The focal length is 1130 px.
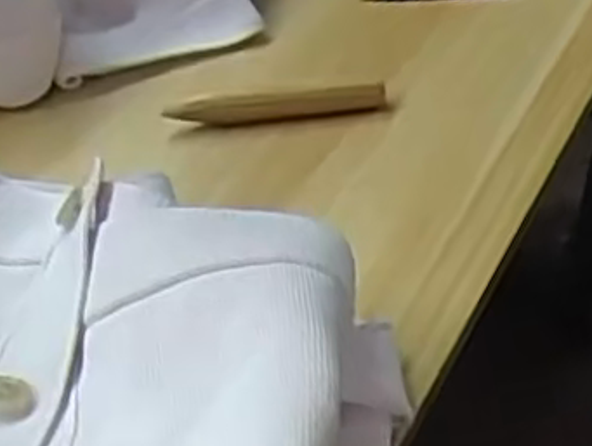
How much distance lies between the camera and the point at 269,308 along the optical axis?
1.323 feet

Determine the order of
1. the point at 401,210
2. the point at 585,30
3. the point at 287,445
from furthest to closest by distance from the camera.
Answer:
the point at 585,30 → the point at 401,210 → the point at 287,445

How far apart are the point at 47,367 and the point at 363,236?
0.175 m

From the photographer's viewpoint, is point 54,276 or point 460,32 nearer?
point 54,276

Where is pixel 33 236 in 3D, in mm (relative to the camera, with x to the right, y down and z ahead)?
(-115, 6, 498)

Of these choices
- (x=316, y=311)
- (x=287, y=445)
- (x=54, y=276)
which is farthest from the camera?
(x=54, y=276)

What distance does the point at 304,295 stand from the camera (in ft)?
1.329

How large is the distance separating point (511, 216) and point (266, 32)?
0.209 m

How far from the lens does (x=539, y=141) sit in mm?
605

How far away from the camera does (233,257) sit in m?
0.429

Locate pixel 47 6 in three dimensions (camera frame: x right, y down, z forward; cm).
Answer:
(-13.5, -11.8, 62.5)

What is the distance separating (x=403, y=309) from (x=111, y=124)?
20.3 cm

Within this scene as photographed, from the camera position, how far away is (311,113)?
0.628 m

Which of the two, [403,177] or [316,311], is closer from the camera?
[316,311]

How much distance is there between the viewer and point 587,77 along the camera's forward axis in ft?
2.182

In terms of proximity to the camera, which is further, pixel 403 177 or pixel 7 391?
pixel 403 177

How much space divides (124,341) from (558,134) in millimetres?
288

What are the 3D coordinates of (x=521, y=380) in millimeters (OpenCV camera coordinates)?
(287, 201, 1424)

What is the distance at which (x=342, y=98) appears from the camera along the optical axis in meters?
0.629

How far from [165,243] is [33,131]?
199 mm

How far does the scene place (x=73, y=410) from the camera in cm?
42.2

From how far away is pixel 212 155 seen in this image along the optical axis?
0.608 m

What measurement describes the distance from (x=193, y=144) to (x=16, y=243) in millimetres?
142
